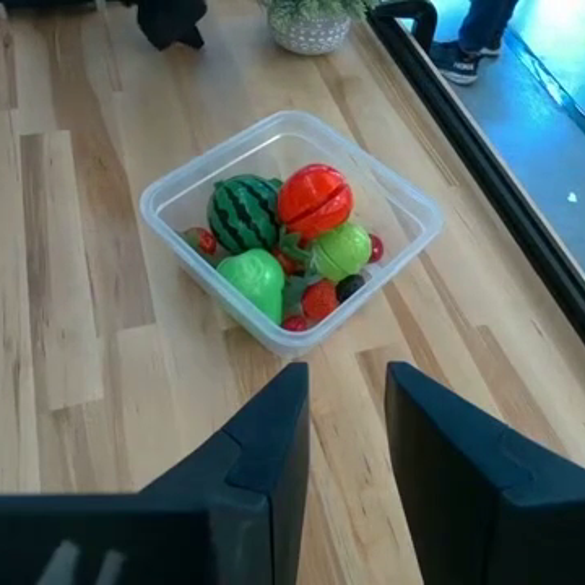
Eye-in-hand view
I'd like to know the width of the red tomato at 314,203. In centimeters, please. 5.4 cm
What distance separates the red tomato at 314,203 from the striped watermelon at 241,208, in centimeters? 5.7 cm
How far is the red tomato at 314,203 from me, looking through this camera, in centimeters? 37.5 cm
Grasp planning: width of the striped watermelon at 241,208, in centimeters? 5.2 cm
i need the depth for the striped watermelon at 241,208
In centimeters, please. 39.3 cm
